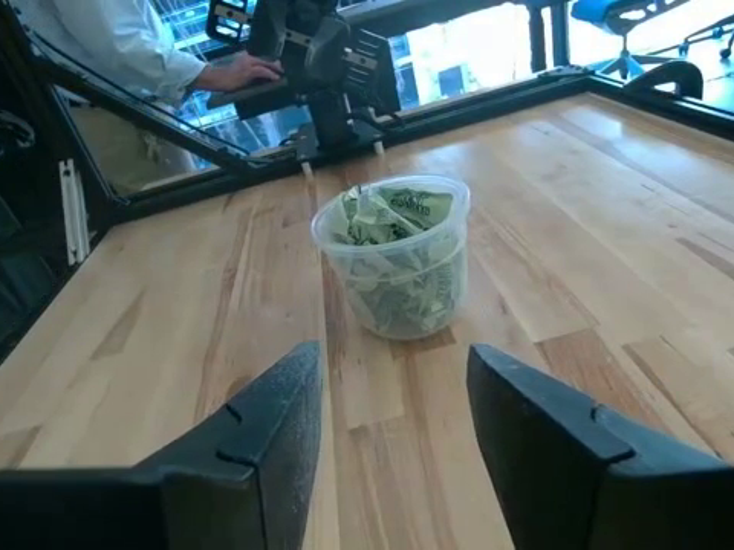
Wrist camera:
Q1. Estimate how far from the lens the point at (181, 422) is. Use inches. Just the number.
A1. 12.8

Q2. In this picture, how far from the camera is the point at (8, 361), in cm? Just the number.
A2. 45.1

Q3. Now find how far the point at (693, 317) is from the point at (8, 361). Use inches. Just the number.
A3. 21.9

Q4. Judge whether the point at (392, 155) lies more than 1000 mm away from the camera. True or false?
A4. False

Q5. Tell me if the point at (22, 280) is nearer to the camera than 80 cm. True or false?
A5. True

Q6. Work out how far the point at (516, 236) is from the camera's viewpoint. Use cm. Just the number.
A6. 42.5

